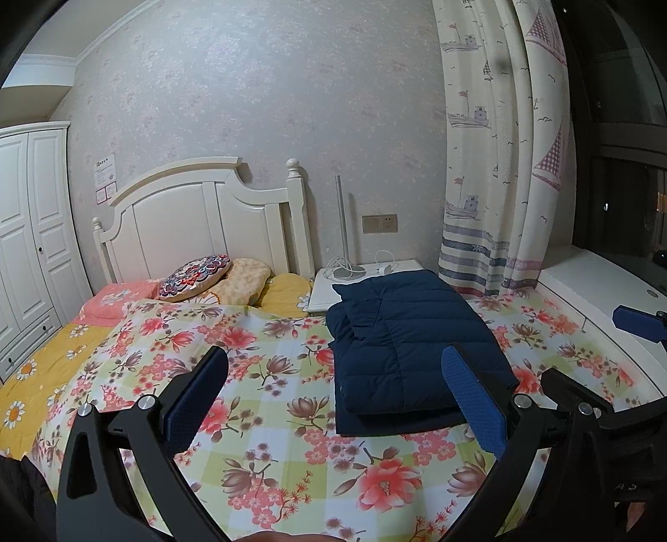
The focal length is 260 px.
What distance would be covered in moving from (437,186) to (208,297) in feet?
3.855

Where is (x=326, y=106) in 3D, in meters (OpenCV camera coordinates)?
(-0.043, -0.812, 1.049)

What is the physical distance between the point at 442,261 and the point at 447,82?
2.623 feet

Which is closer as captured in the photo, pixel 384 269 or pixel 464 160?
pixel 464 160

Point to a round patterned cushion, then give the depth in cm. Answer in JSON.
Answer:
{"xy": [196, 277], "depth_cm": 96.8}

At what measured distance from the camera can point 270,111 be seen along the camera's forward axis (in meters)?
1.058

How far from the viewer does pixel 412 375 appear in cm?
28.0

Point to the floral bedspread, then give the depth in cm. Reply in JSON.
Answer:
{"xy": [271, 438], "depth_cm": 30.7}

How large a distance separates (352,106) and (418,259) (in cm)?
85.5

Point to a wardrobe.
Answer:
[29,234]

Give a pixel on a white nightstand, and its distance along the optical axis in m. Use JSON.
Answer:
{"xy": [324, 294], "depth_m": 1.062}

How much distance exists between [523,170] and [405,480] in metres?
0.701

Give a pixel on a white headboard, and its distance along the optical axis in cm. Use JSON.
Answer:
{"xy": [200, 221], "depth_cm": 122.2}

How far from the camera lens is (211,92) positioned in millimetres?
1003

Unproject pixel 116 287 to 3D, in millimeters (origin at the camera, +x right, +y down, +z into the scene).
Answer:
(-1441, 79, 1234)

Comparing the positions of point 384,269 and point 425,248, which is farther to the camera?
point 425,248

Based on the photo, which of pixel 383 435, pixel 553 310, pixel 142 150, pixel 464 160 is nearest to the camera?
pixel 383 435

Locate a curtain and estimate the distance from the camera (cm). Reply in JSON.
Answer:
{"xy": [500, 167], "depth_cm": 66.2}

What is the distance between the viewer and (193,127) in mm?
1077

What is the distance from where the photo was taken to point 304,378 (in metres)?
0.423

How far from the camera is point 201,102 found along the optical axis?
102.3 cm

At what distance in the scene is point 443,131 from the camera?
41.59 inches

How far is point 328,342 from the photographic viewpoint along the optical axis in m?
0.517
